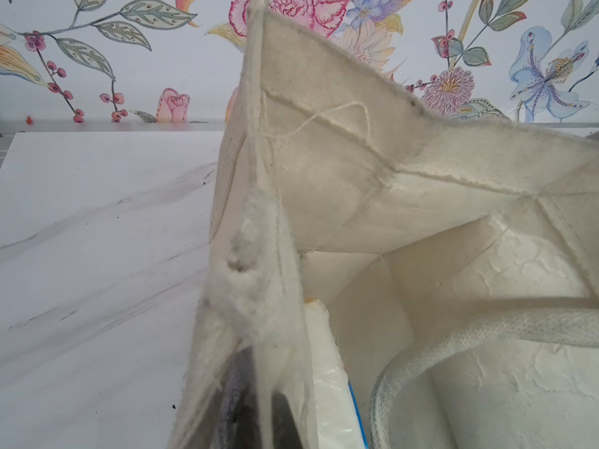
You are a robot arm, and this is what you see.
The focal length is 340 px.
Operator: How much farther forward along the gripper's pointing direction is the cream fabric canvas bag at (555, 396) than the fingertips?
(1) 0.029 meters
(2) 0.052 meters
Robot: 2
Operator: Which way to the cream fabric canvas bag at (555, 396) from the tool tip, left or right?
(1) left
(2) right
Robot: 2
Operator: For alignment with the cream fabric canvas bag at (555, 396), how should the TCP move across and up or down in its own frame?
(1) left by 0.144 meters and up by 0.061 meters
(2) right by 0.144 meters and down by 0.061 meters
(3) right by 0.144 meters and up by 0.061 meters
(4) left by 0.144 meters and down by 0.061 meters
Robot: 2
